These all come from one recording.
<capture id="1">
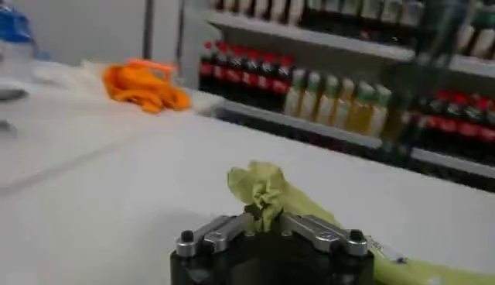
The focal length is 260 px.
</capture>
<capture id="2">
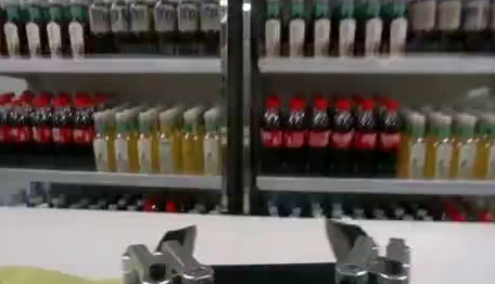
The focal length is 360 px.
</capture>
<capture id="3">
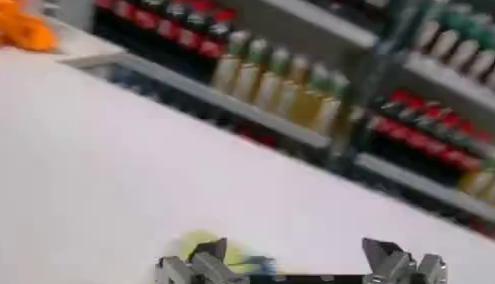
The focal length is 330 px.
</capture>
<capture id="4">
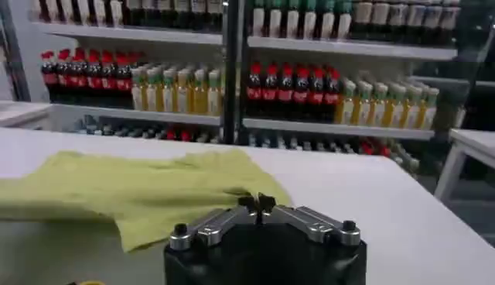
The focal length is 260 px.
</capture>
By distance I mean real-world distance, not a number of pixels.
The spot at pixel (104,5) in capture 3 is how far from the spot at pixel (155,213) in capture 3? The distance is about 37.2 inches.
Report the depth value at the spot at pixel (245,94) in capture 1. The depth is 45.8 inches.
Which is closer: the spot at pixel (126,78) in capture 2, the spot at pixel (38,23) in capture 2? The spot at pixel (38,23) in capture 2 is closer.
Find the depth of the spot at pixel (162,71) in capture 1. Somewhere near 30.5 inches.
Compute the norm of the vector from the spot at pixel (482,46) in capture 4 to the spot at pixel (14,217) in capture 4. Approximately 58.4 inches.
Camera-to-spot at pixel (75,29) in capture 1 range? Maybe 74.5 inches.
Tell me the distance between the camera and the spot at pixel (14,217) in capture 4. About 14.9 inches.
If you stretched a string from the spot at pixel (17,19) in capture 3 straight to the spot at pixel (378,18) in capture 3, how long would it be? Estimated: 36.8 inches.
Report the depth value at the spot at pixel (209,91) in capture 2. Approximately 54.8 inches.
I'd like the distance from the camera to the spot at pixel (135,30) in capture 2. It's about 44.8 inches away.
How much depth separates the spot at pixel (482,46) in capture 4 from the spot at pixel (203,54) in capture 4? Approximately 15.9 inches.
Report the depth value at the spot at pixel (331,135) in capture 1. Approximately 42.6 inches.
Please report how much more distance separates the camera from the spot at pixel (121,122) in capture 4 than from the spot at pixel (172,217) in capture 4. The spot at pixel (121,122) in capture 4 sits 40.4 inches further back.
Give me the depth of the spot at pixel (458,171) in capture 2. Roughly 41.1 inches.
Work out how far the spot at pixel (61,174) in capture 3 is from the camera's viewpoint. 13.2 inches.
